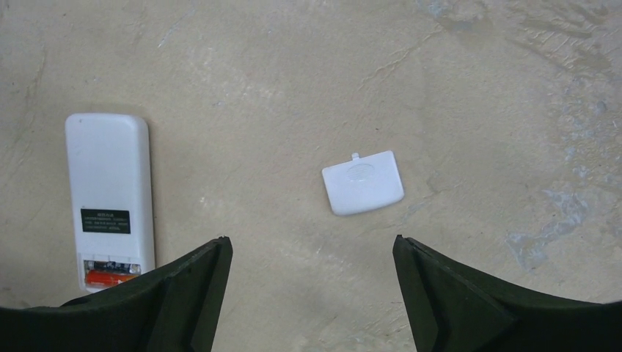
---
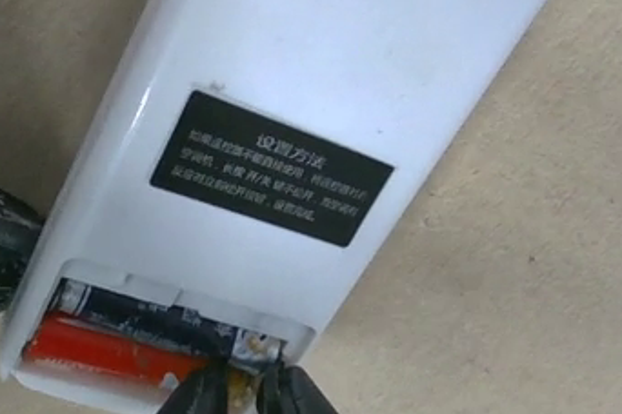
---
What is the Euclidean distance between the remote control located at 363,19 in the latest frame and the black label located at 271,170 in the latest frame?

Around 28 mm.

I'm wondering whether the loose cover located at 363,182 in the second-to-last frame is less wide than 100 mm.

yes

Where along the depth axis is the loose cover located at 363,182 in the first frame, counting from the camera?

Around 211 mm.

